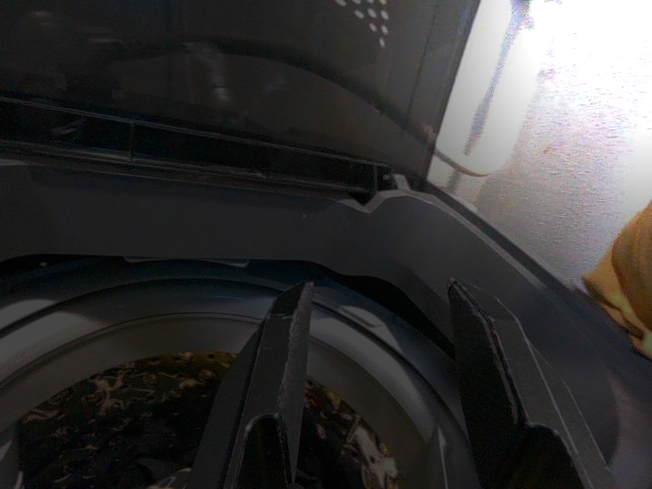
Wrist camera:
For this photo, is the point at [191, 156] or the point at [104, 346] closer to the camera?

the point at [191, 156]

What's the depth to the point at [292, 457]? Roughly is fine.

0.07 meters

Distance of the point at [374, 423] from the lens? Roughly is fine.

0.42 meters

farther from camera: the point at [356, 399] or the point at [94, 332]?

the point at [356, 399]

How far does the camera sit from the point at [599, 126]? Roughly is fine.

0.57 meters

